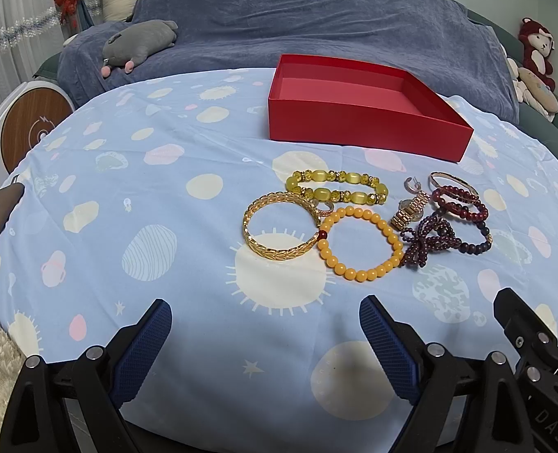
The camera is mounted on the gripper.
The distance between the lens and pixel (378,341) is 0.093 meters.
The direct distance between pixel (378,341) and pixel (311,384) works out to 0.048 meters.
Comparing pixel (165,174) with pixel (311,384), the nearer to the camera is pixel (311,384).
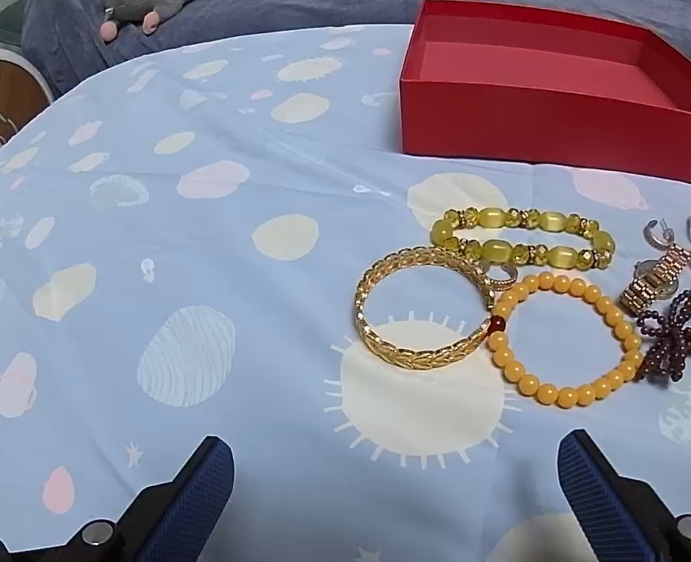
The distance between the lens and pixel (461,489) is 0.128 meters.
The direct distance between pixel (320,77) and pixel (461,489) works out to 0.351 meters.
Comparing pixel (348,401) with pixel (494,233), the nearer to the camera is pixel (348,401).
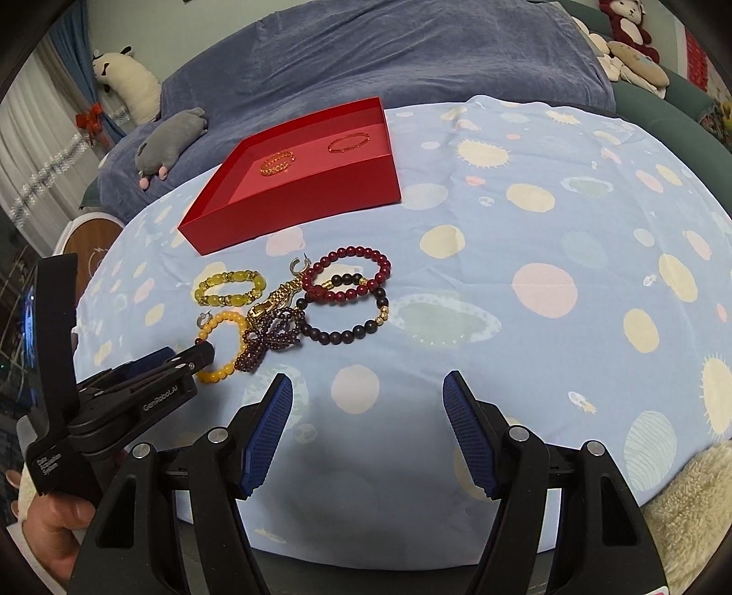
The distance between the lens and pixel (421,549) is 0.101 meters.
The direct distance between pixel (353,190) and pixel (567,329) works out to 0.201 meters.
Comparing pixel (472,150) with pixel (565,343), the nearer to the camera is pixel (565,343).
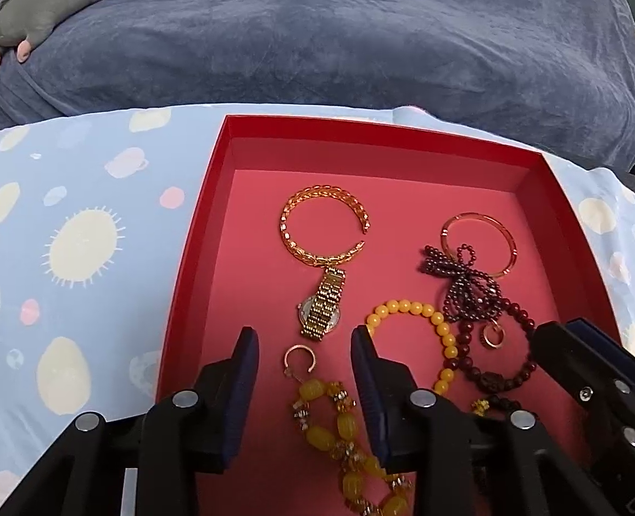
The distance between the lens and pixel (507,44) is 0.611 meters.
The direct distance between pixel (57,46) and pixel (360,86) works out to 0.738 meters.
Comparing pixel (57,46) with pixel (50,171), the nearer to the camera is pixel (50,171).
